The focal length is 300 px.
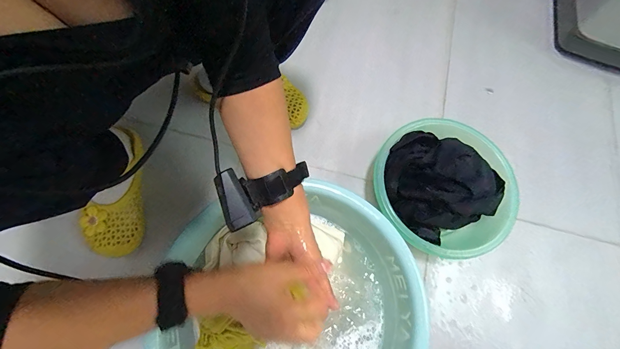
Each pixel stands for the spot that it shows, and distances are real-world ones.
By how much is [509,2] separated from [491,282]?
0.748 metres

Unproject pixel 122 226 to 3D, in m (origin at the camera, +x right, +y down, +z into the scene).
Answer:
(-0.316, 0.088, 0.498)

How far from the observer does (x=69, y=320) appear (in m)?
0.236

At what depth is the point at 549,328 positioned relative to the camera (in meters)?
0.532

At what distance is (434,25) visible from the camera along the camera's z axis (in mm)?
775

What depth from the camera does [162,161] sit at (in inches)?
23.57

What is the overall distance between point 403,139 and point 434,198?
0.373ft

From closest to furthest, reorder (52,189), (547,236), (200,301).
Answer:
1. (200,301)
2. (52,189)
3. (547,236)

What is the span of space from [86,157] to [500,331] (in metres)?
0.707

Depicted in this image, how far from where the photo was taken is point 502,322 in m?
0.530

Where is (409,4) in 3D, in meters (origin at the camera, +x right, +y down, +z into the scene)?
(0.269, -0.458, 0.798)

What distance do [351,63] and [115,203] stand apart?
58.9 centimetres

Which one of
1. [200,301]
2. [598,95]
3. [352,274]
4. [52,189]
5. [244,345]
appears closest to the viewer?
[200,301]

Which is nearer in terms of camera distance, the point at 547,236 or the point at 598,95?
the point at 547,236

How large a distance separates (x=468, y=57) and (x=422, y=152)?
499 mm

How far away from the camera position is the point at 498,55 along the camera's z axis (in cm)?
81.9

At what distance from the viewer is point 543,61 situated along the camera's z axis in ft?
2.520

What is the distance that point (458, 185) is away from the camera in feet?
1.609

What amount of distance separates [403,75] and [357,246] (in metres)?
0.449

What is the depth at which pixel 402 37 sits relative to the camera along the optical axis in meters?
0.767

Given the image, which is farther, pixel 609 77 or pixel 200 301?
pixel 609 77

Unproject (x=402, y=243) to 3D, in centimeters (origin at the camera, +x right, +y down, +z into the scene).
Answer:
(14.0, 10.5, 44.9)

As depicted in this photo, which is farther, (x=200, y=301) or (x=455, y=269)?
(x=455, y=269)
